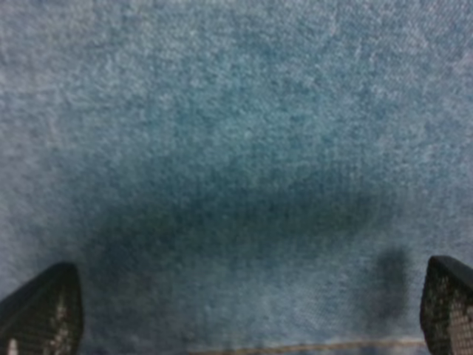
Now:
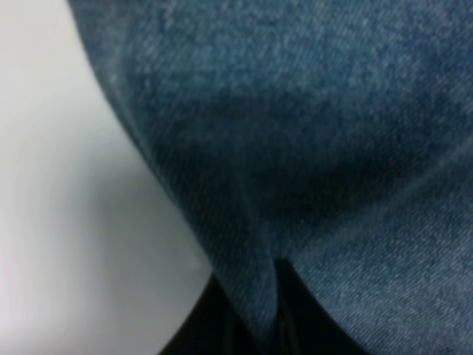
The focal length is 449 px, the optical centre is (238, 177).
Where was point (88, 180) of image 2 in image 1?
out of view
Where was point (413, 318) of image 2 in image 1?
on the gripper
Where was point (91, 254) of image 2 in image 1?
out of view
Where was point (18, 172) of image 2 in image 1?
out of view
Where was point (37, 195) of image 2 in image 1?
out of view
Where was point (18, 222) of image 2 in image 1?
out of view
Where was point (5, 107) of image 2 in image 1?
out of view
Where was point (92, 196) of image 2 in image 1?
out of view
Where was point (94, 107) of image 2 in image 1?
out of view
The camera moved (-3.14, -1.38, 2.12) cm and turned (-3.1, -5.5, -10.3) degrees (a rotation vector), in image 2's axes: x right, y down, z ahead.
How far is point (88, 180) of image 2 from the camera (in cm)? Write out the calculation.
Match in image 1: out of view, so can't triangulate
Depth ~ 10.5 cm
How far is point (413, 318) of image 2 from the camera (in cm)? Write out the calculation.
Match in image 1: it moves with the camera, so can't triangulate
Depth ~ 9.2 cm
